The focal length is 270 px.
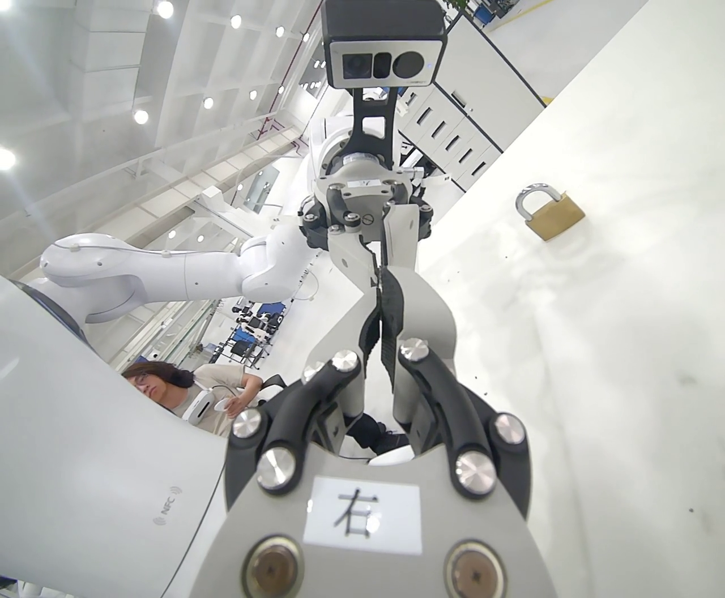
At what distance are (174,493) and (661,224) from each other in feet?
1.710

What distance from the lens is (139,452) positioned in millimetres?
289

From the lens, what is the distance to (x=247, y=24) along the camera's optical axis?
144.52 inches

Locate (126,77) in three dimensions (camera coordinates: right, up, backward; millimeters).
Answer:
(-2687, 2278, -2725)

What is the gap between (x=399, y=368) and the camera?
85 millimetres

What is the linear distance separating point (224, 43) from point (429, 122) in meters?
3.965

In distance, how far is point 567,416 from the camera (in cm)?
17.3

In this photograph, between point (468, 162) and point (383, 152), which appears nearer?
point (383, 152)

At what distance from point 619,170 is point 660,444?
23.3cm

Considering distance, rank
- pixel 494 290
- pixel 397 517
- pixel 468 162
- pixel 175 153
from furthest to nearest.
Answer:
1. pixel 175 153
2. pixel 468 162
3. pixel 494 290
4. pixel 397 517

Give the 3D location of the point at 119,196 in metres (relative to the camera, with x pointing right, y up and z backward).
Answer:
(-3.463, 1.215, -3.560)

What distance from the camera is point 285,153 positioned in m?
5.402

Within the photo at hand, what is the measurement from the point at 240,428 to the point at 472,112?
5.745ft

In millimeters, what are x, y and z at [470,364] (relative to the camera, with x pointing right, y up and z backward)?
(105, -82, -276)

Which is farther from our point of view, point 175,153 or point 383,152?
point 175,153

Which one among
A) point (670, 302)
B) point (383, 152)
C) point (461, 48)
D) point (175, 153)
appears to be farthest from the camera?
point (175, 153)

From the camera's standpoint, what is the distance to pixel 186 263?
1.434 ft

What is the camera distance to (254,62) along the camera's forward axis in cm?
432.5

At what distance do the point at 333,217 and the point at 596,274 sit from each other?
207mm

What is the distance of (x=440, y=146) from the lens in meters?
1.555

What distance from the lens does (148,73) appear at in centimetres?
292.4

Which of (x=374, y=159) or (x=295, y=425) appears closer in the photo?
(x=295, y=425)

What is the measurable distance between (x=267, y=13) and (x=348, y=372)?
5.789m
